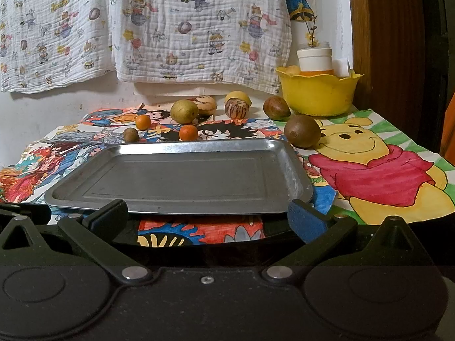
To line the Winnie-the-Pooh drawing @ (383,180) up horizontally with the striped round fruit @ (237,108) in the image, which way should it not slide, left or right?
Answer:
right
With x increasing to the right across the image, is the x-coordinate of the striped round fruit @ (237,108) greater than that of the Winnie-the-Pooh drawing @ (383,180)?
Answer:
no
